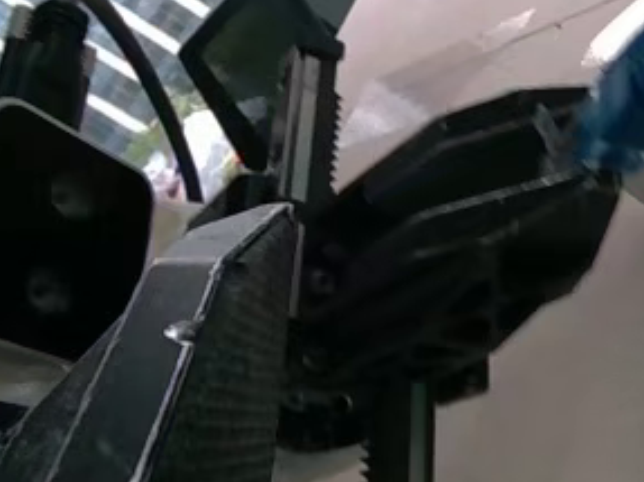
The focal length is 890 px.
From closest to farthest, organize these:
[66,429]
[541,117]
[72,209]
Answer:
[66,429], [541,117], [72,209]

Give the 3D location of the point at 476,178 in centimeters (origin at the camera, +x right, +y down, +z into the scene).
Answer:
(2.4, -1.0, 13.8)

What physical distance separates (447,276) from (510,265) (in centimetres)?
1.0

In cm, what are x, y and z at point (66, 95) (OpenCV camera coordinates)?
(-5.4, -3.2, 19.6)

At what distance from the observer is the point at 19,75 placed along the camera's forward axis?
0.19 m

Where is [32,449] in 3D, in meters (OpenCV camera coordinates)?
(-0.021, 0.015, 0.069)

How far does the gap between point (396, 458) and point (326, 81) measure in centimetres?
8.3

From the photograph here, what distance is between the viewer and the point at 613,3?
372 millimetres

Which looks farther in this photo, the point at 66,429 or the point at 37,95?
the point at 37,95

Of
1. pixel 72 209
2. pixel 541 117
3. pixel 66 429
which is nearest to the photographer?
pixel 66 429

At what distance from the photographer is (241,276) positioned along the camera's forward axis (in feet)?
0.28

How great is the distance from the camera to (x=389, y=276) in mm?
146

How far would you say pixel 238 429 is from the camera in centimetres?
8.2

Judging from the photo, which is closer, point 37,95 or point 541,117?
point 541,117

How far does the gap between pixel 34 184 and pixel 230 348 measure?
102 mm

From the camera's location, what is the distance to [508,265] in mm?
128

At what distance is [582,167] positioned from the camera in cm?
11.5

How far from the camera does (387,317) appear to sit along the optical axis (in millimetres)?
152

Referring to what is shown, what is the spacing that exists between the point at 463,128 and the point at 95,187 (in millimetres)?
80

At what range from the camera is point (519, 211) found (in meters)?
0.12

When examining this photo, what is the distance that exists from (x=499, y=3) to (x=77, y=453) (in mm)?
445
